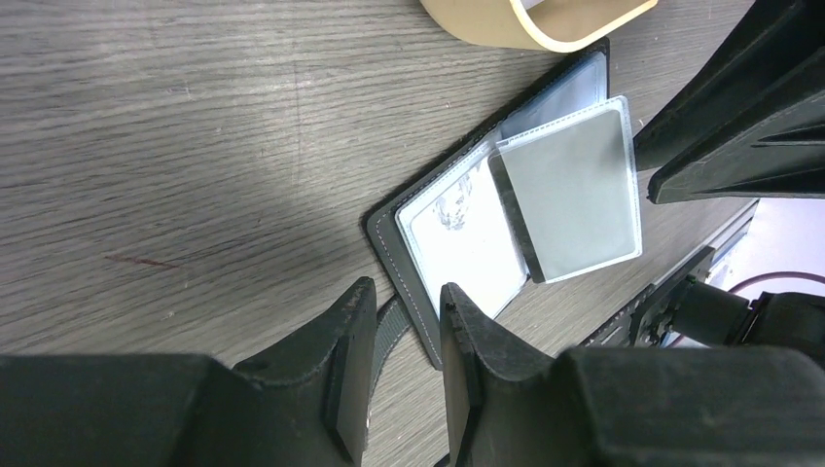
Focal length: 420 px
Which way is the tan tray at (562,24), left or right of the gripper jaws?
Answer:
Right.
How far ahead along the tool axis is the tan tray from the TCP?
Answer:
Around 6.1 cm.
